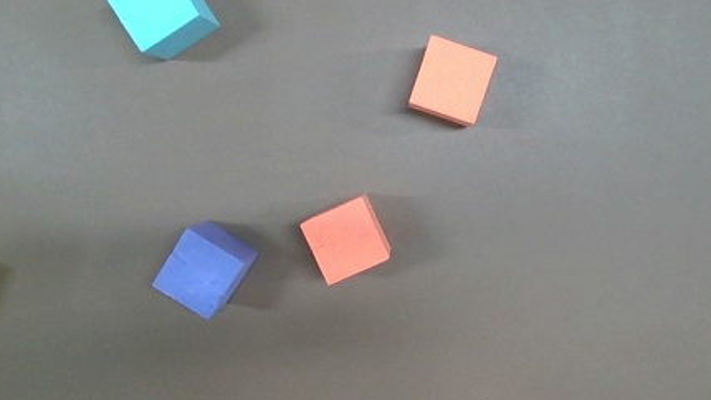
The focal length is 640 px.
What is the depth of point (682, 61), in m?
0.595
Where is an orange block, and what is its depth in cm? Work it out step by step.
Position in the image: (348, 240)
Endpoints: (315, 254), (379, 225)
Size in pixels = sqrt((379 - 315)^2 + (254 - 225)^2) = 70 px
Physical size: about 6.2 cm
Depth = focal length * physical size / size in pixels = 640 * 6.2 / 70 = 56.7 cm
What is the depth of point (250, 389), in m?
0.635
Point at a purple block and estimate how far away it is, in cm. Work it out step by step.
Position in the image: (207, 263)
Endpoints: (182, 304), (227, 232)
Size in pixels = sqrt((227 - 182)^2 + (304 - 232)^2) = 85 px
Physical size: about 7.5 cm
Depth = focal length * physical size / size in pixels = 640 * 7.5 / 85 = 56.5 cm
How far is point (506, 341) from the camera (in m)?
0.630
